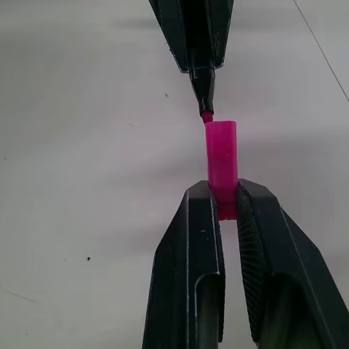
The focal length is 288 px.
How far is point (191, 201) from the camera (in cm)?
7.7
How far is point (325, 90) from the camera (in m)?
0.259
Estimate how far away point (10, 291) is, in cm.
14.9
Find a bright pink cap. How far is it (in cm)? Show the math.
Location: (220, 154)
Endpoints: (220, 120), (226, 219)
Apparent size = √((226 - 220)² + (219 - 120)²) = 99 px
Real size ≈ 3.2 cm
Distance from the camera = focal length · real size / apparent size = 288 · 3.2 / 99 = 9.3 cm
